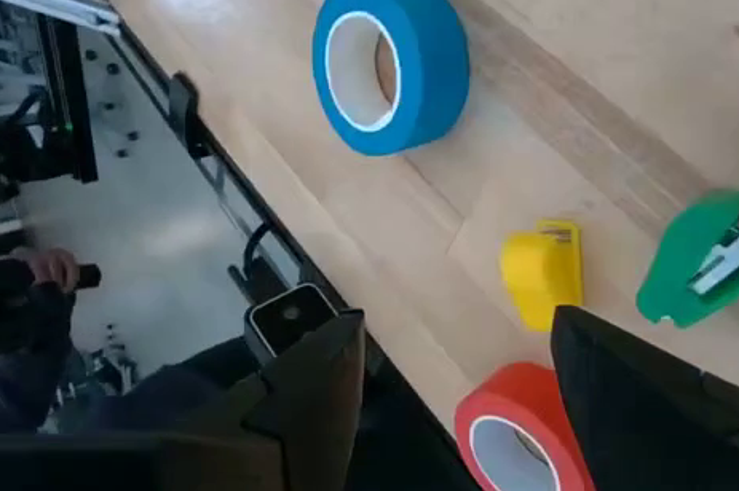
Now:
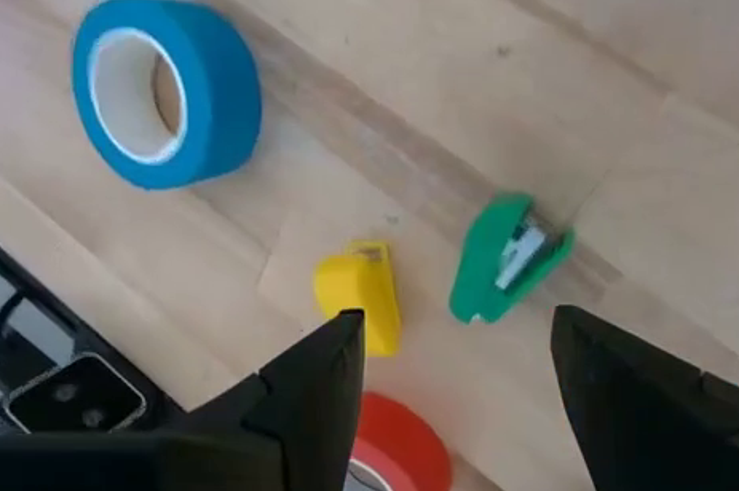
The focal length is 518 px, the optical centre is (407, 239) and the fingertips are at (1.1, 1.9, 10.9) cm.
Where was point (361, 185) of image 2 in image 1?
[559, 165]
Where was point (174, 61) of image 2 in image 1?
[394, 40]
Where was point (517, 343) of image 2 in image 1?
[711, 353]
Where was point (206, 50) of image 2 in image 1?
[422, 29]
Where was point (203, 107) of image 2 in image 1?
[415, 83]
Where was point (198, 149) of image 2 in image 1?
[408, 121]
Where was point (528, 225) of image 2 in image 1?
out of view
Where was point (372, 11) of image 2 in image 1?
out of view
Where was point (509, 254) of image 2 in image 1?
[715, 259]
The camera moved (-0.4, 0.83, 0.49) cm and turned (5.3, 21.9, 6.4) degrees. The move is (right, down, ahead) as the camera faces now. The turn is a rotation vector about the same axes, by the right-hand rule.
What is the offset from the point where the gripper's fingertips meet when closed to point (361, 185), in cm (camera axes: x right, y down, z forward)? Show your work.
Match in image 1: (559, 165)
Lens distortion: small
Without the rotation = (559, 165) rotated by (-5.3, -21.9, -6.4) degrees = (350, 211)
Parallax in y = 211 − 185 = 26 px
Pixels from centre = 211 − 239 = -28 px
Depth = (focal length × move down − pixels from centre × move ahead) ÷ parallax = (518 × 0.83 − (-28) × 0.49) ÷ 26 = (429.94 − (-13.72)) ÷ 26 = 443.66 ÷ 26 = 17.1 cm
Right of the camera = (x − centre x) × depth ÷ focal length = (361 − 407) × 17.1 ÷ 518 = -1.5 cm
Down from the camera = (y − centre y) × depth ÷ focal length = (185 − 239) × 17.1 ÷ 518 = -1.8 cm
From the fingertips = (right, down, depth) − fingertips = (-1.5, -1.8, 17.1) − (1.1, 1.9, 10.9) = (-2.6, -3.7, 6.2) cm
Between the fingers? no
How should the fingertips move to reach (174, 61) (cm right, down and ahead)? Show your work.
Match in image 1: (394, 40)
Lens distortion: small
Without the rotation = (394, 40) rotated by (-5.3, -21.9, -6.4) degrees = (166, 92)
Parallax in y = 92 − 61 = 31 px
Pixels from centre = 92 − 239 = -147 px
Depth = (focal length × move down − pixels from centre × move ahead) ÷ parallax = (518 × 0.83 − (-147) × 0.49) ÷ 31 = (429.94 − (-72.03)) ÷ 31 = 501.97 ÷ 31 = 16.2 cm
Right of the camera = (x − centre x) × depth ÷ focal length = (174 − 407) × 16.2 ÷ 518 = -7.3 cm
Down from the camera = (y − centre y) × depth ÷ focal length = (61 − 239) × 16.2 ÷ 518 = -5.6 cm
From the fingertips = (right, down, depth) − fingertips = (-7.3, -5.6, 16.2) − (1.1, 1.9, 10.9) = (-8.4, -7.5, 5.3) cm
Between the fingers? no
